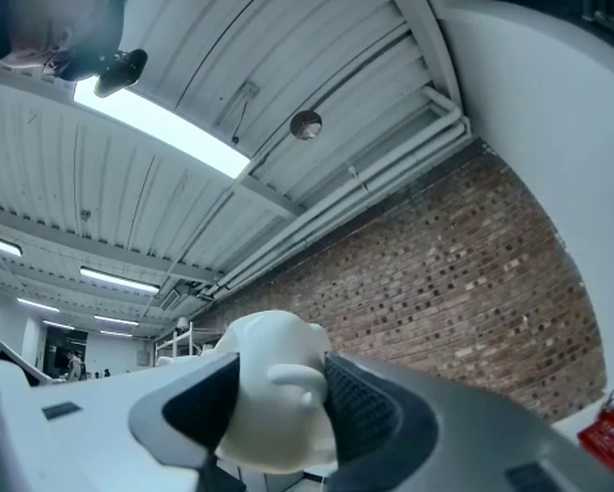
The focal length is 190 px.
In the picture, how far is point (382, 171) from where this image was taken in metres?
1.528

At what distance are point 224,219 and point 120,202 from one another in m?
1.136

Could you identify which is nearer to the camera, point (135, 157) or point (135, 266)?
point (135, 157)

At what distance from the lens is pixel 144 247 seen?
204.1 cm

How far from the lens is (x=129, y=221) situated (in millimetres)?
1634

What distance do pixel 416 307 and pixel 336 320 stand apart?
0.714 m

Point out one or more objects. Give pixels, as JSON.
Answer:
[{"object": "figurine", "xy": [268, 368]}]

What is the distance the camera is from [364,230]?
1.842 metres

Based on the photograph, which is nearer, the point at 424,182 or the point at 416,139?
the point at 416,139

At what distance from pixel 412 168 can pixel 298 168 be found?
1006mm

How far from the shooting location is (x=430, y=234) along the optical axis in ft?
4.719

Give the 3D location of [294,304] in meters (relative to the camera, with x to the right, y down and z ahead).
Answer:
(-0.136, 0.658, 2.086)

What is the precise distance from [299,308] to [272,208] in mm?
1093

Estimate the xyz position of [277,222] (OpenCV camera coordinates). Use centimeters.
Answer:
(-35.5, -28.3, 231.7)

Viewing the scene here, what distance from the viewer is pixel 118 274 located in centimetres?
228.0

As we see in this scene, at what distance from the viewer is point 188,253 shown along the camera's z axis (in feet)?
7.879

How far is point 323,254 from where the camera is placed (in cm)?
205.7

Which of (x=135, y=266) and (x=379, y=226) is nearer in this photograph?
(x=379, y=226)
